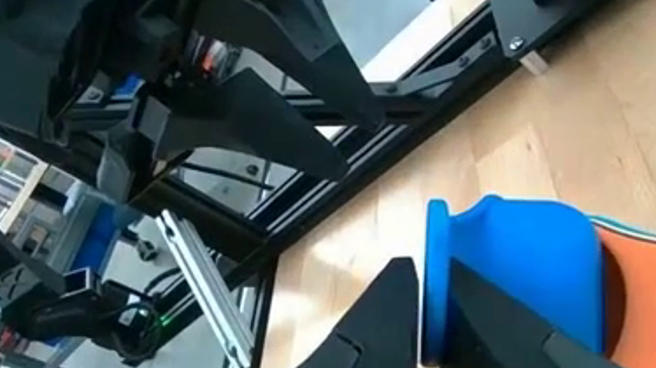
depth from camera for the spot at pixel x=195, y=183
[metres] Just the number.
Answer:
0.521
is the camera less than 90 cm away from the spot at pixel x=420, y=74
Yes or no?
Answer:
yes
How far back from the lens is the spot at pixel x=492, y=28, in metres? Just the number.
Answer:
0.405
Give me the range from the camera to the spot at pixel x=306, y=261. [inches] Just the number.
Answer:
19.2
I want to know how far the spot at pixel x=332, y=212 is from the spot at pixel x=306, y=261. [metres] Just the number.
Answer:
0.048
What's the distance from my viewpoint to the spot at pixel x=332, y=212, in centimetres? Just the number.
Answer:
49.2
